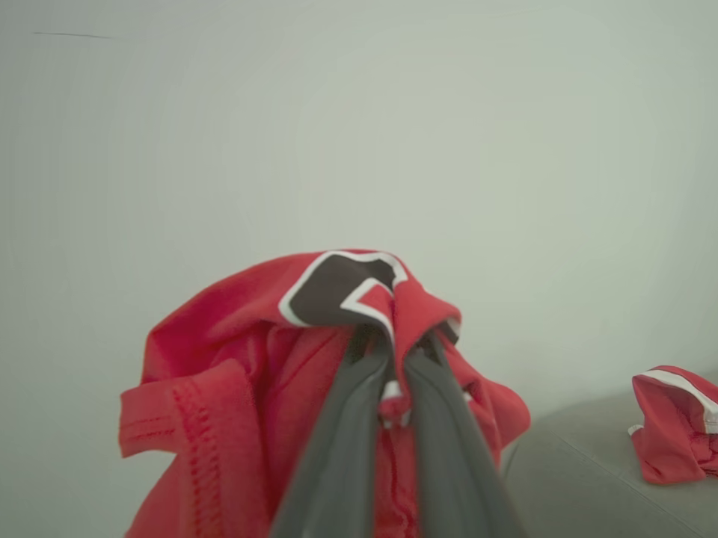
| farther object (the surface at (27, 55) | the surface at (592, 509)) | the surface at (592, 509) |
| nearer the camera, the surface at (135, 193) or the surface at (707, 240) | the surface at (135, 193) |
| Euclidean the surface at (208, 253)–the surface at (272, 114) | 185 millimeters |
